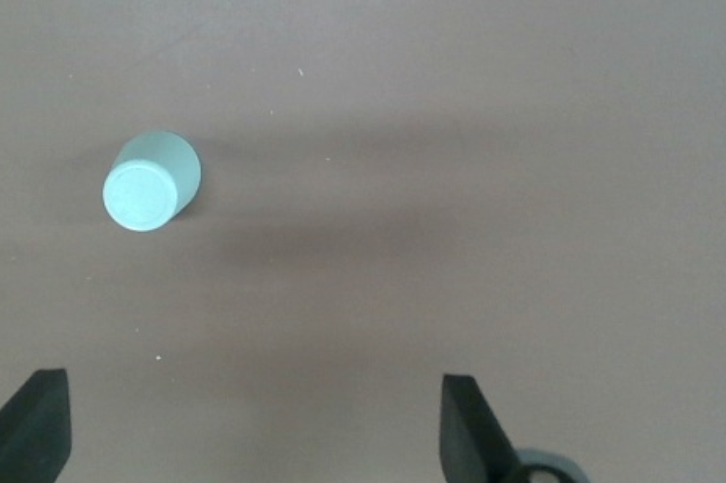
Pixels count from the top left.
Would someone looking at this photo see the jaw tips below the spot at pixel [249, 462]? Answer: no
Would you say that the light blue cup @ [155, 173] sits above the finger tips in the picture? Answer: yes
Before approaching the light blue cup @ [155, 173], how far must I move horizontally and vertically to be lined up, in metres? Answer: 0.096 metres left; 0.013 metres up
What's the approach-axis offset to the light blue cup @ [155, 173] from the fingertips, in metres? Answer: 0.313 metres
